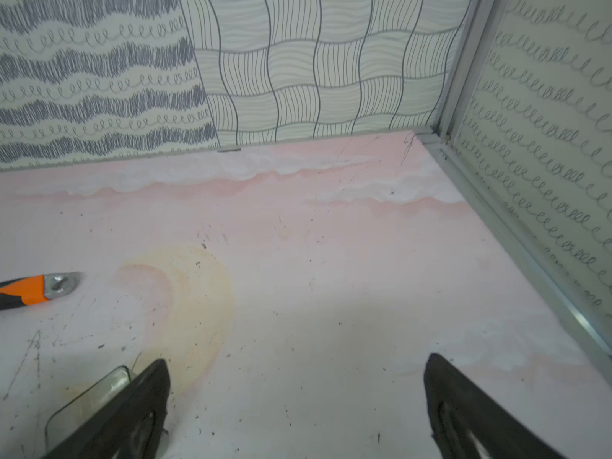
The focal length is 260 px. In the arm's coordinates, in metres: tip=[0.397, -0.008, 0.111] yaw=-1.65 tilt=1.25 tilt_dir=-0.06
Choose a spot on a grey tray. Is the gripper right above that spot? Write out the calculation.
Grey tray: pixel (88, 401)
Going straight down, the gripper lands at: (302, 430)
Error right in the picture ≈ -0.157 m
Error up in the picture ≈ 0.016 m
Picture right, in the arm's axes = (cos(yaw), sin(yaw)) = (cos(-1.65), sin(-1.65)) = (-0.079, -0.997)
Picture up, in the arm's axes = (-sin(yaw), cos(yaw)) = (0.997, -0.079)
Move = error right × picture right + error up × picture up = -0.157 × (-0.079, -0.997) + 0.016 × (0.997, -0.079) = (0.028, 0.155) m
New position = tip + move = (0.397, -0.008) + (0.028, 0.155) = (0.425, 0.147) m
Length of the move = √(0.028² + 0.155²) = 0.158 m
Lined up (within 0.02 m)? 0.158 ≥ 0.02, so no
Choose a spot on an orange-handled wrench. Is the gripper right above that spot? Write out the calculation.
Orange-handled wrench: pixel (1, 296)
Going straight down, the gripper lands at: (302, 430)
Error right in the picture ≈ -0.279 m
Error up in the picture ≈ 0.092 m
Picture right, in the arm's axes = (cos(yaw), sin(yaw)) = (cos(-1.65), sin(-1.65)) = (-0.079, -0.997)
Picture up, in the arm's axes = (-sin(yaw), cos(yaw)) = (0.997, -0.079)
Move = error right × picture right + error up × picture up = -0.279 × (-0.079, -0.997) + 0.092 × (0.997, -0.079) = (0.114, 0.271) m
New position = tip + move = (0.397, -0.008) + (0.114, 0.271) = (0.511, 0.263) m
Length of the move = √(0.114² + 0.271²) = 0.294 m
Lined up (within 0.02 m)? 0.294 ≥ 0.02, so no
